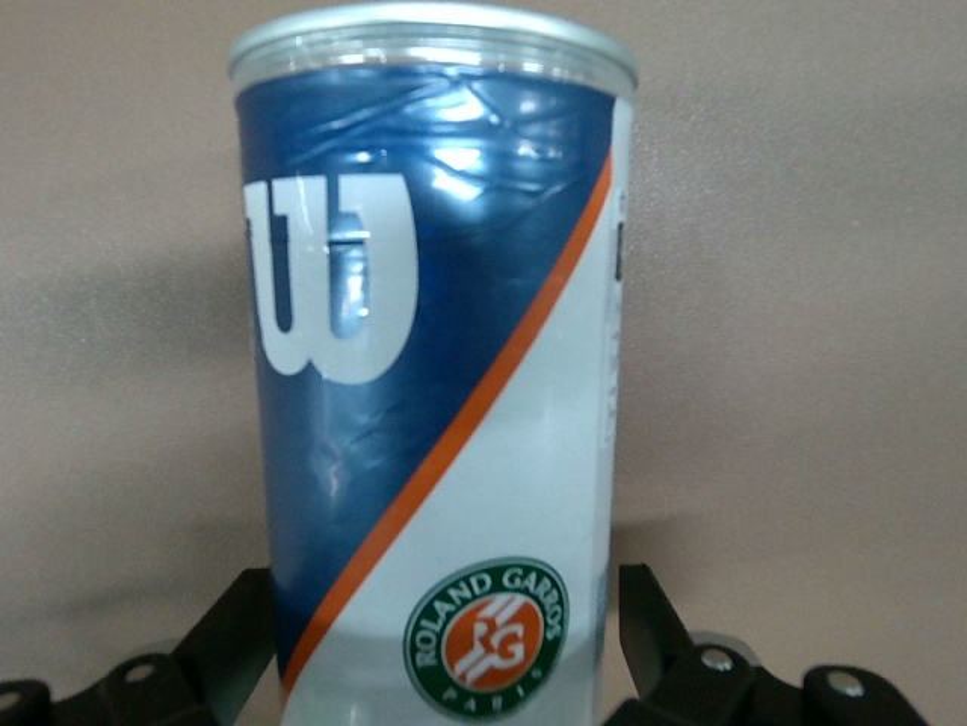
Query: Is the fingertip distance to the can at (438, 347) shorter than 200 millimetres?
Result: yes
